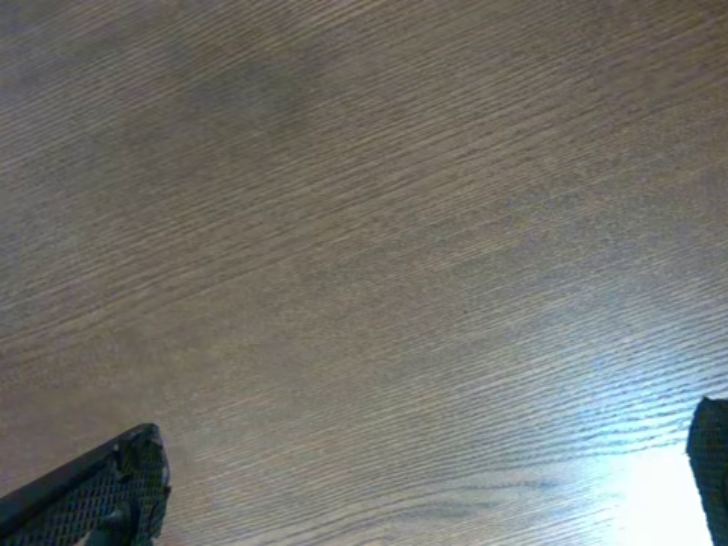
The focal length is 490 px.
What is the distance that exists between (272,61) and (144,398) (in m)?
0.201

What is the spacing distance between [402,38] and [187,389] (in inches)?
8.88

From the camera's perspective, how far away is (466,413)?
0.877ft

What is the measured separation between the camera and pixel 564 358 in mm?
257

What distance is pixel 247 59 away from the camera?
266mm

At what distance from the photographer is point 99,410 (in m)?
0.297

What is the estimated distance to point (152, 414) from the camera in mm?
293

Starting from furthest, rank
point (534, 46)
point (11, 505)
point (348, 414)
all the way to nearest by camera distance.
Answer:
point (348, 414) > point (534, 46) > point (11, 505)

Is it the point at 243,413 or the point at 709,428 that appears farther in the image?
the point at 243,413

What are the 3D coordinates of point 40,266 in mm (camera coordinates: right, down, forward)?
(-183, -4, 294)

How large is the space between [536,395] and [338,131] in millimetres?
177

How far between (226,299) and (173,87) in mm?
118

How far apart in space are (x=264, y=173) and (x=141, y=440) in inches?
7.88

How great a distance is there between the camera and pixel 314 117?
0.264m

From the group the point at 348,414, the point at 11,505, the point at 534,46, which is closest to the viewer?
the point at 11,505

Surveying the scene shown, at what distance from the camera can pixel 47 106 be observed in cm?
28.4

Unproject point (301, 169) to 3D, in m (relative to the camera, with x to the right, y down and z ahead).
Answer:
(-0.033, -0.056, 0.267)

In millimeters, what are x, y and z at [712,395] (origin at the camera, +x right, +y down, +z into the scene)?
(187, 66, 248)

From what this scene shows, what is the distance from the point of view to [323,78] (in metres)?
0.261

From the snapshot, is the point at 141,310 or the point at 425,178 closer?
the point at 425,178

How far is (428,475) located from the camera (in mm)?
274

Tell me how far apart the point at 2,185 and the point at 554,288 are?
1.024 ft

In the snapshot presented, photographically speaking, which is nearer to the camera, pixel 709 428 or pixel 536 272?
pixel 709 428
